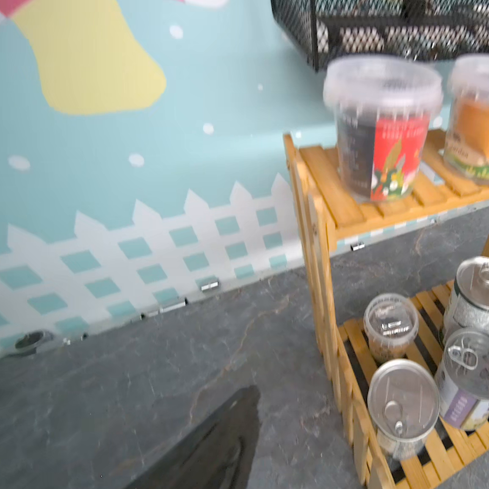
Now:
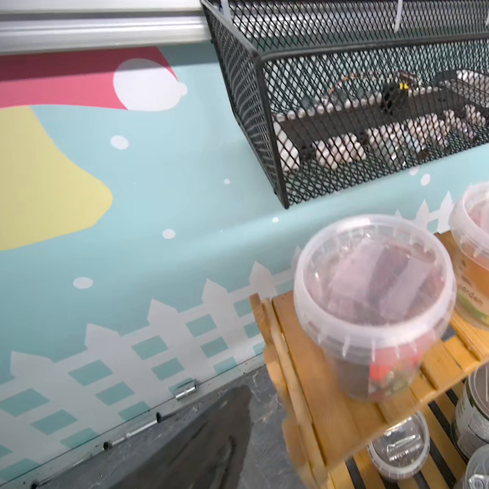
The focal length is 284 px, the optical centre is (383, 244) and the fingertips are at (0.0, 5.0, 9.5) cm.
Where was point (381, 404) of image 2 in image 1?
[380, 206]
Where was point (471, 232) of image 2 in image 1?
[460, 77]
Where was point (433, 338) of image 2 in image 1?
[421, 124]
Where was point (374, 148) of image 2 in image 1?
[391, 43]
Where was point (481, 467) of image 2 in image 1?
[459, 342]
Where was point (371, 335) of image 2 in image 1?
[379, 95]
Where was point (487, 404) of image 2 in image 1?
[471, 292]
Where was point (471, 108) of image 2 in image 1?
[481, 27]
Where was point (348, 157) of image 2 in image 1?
[368, 46]
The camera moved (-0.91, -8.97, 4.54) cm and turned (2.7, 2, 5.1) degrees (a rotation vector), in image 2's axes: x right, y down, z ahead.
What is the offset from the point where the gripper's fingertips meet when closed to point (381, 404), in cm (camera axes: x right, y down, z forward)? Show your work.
In image 1: (380, 206)
Lens distortion: small
Corrected for the turn = (380, 206) rotated by (-2.7, -2, -5.1) degrees = (367, 220)
Parallax in y = 220 - 404 = -184 px
Pixels from centre = 220 - 244 = -24 px
Depth = (focal length × move down - pixels from centre × move ahead) / parallax = (284 × (-8.97) - (-24) × 4.54) / (-184) = (-2547.48 - (-108.96)) / (-184) = -2438.52 / (-184) = 13.3 cm
Right of the camera ≈ -0.1 cm
Down from the camera ≈ 7.1 cm
From the fingertips = (right, down, depth) - fingertips = (-0.1, 7.1, 13.3) - (0.0, 5.0, 9.5) = (-0.1, 2.1, 3.8) cm
Would closing now pinch that exact spot? no
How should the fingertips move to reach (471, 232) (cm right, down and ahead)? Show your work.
In image 1: (460, 77)
Lens distortion: small, but non-square pixels can throw off triangulation
Estimated depth ≈ 14.2 cm
Right of the camera = (x - centre x) × depth / focal length = (471 - 383) × 14.2 / 284 = 4.4 cm
Down from the camera = (y - centre y) × depth / focal length = (232 - 244) × 14.2 / 284 = -0.6 cm
From the fingertips = (right, down, depth) - fingertips = (4.4, -0.6, 14.2) - (0.0, 5.0, 9.5) = (4.4, -5.6, 4.7) cm
Would closing now pinch that exact spot? no
